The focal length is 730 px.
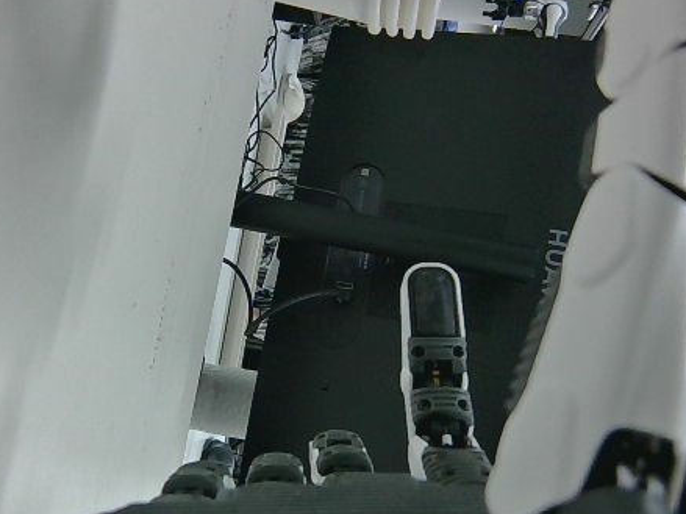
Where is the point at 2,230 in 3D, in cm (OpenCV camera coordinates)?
(-10.9, -0.9, 22.5)

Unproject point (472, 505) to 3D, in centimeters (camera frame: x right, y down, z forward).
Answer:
(1.7, 3.2, 9.4)

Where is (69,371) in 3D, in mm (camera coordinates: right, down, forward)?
(-114, 48, 294)

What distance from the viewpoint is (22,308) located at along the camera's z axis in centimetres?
24.6

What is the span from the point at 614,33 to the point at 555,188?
2.178ft

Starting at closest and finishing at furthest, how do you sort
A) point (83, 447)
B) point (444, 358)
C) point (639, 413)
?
point (639, 413) → point (444, 358) → point (83, 447)

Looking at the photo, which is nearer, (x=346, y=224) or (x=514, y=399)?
(x=514, y=399)

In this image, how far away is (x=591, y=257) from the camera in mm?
84

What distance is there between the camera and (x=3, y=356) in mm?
238

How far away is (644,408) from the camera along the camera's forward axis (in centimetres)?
7.5

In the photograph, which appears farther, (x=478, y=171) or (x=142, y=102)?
(x=478, y=171)

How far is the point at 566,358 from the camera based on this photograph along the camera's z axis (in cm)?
8.1

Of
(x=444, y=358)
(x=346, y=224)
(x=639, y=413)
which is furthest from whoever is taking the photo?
(x=346, y=224)

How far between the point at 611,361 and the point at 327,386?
0.64 m

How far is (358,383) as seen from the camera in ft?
2.31

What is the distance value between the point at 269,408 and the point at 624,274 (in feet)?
2.16

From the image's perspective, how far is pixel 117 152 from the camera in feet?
1.02

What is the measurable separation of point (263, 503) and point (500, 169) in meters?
0.69

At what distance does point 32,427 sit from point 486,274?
1.567ft

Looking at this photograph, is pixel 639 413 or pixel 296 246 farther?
pixel 296 246

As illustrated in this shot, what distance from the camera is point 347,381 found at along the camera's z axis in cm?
70.7

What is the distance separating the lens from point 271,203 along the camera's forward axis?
2.143 ft

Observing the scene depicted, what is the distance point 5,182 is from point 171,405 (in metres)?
0.28
